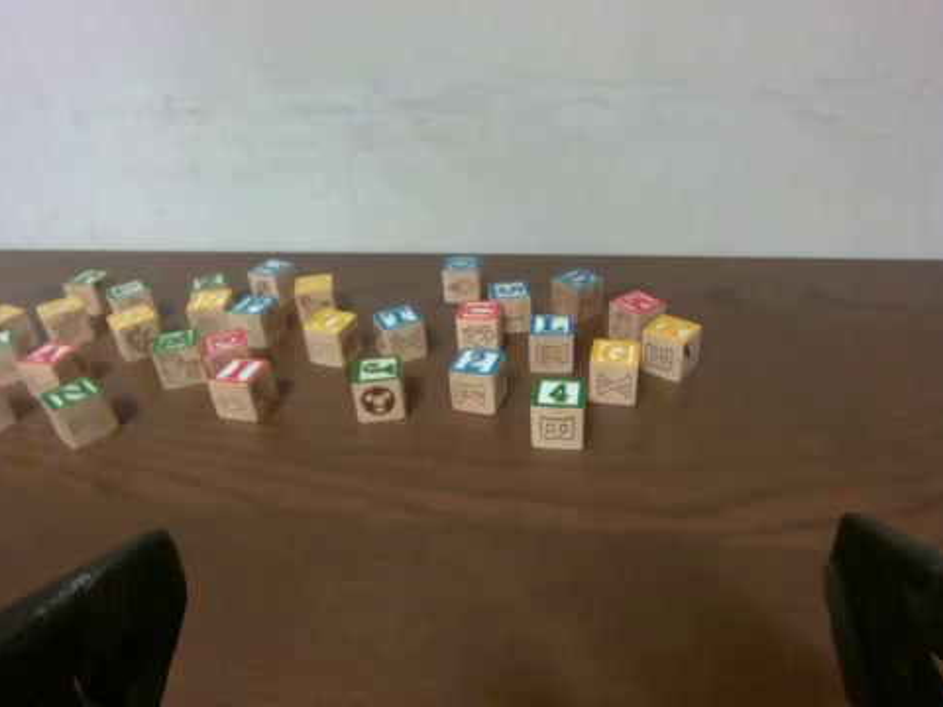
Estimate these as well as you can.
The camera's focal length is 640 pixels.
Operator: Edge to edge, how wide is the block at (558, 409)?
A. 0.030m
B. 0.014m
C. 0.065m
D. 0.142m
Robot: A. 0.030m
